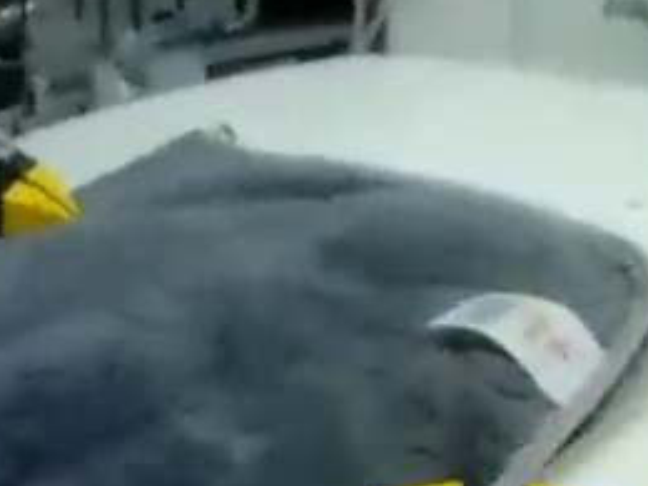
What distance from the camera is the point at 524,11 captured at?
2247mm

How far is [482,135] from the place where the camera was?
0.44 meters

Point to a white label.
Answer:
[524,337]

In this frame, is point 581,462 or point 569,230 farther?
point 569,230

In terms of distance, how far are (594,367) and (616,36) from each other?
8.027ft

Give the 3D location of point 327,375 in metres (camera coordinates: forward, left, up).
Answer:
(0.162, 0.000, -0.041)

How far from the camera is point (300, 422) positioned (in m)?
0.15

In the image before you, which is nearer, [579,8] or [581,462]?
[581,462]

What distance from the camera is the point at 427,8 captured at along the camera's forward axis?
255.8 cm

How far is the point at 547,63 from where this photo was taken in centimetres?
229.2

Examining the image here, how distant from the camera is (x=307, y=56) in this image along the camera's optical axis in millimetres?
2612

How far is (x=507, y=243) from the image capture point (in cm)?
20.9

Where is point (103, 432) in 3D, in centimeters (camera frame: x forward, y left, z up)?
(14.6, 7.1, -5.6)

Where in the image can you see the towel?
(145, 375)

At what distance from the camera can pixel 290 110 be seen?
59.2 cm

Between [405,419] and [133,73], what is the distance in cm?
258.7

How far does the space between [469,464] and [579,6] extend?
252.9 centimetres

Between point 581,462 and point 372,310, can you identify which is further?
point 372,310

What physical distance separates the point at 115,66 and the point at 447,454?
108.19 inches
